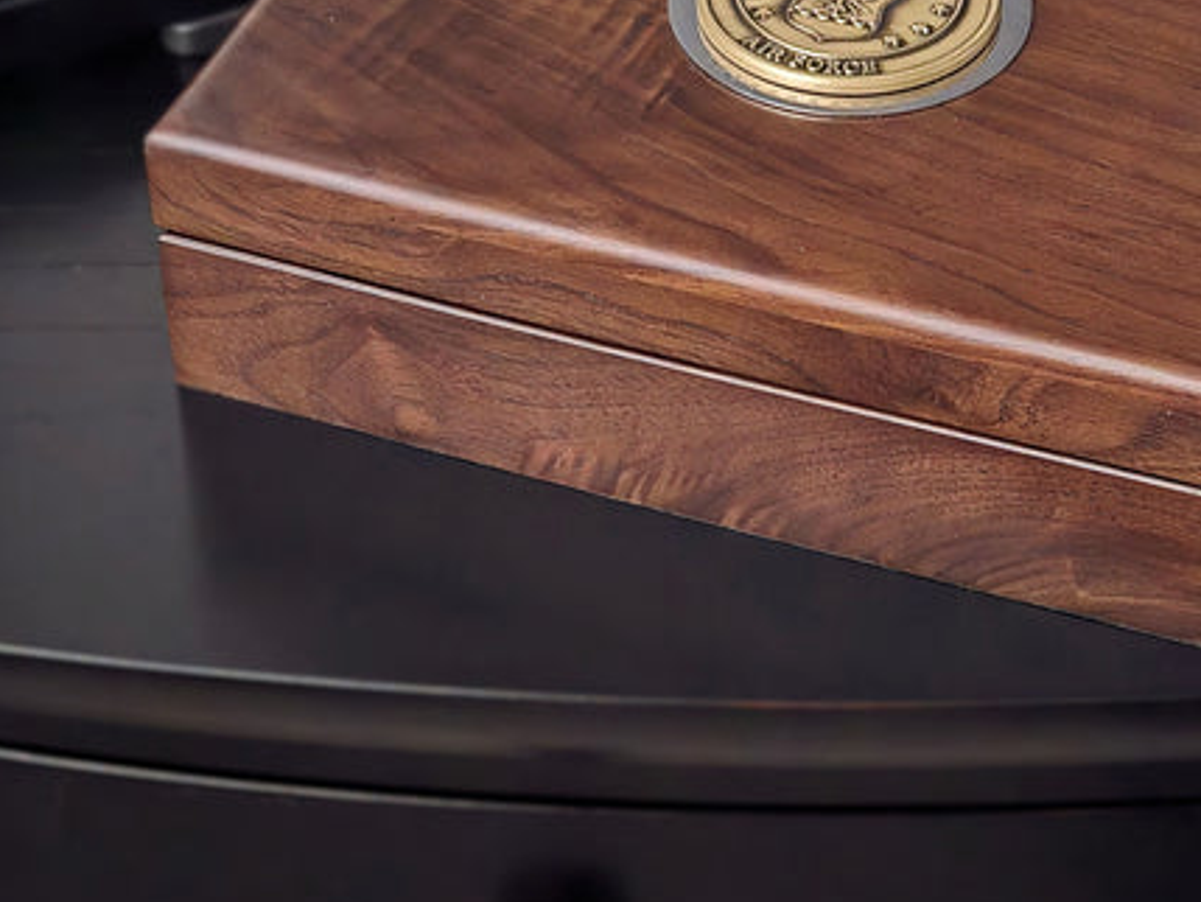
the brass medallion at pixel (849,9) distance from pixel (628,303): 8 cm
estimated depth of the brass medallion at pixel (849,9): 81 cm
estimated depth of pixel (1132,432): 74 cm
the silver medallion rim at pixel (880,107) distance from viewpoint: 79 cm
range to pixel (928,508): 78 cm
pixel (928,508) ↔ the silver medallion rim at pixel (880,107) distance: 8 cm
